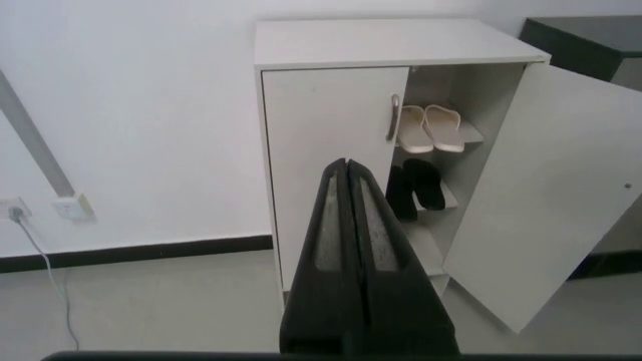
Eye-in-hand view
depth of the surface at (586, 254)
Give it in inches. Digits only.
28.0
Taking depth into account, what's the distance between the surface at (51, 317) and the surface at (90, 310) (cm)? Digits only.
12.3
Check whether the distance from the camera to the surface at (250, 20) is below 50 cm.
No.
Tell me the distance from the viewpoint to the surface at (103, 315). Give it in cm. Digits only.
114.5
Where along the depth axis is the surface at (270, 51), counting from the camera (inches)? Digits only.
24.5
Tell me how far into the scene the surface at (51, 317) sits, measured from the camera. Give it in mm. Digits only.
1135
